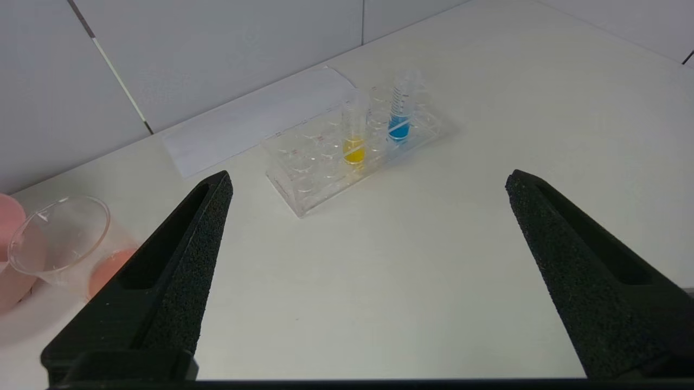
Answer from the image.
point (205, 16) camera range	45.9 centimetres
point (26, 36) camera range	36.9 centimetres
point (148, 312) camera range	6.7 centimetres
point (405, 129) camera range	45.5 centimetres
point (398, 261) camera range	40.1 centimetres
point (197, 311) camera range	8.8 centimetres
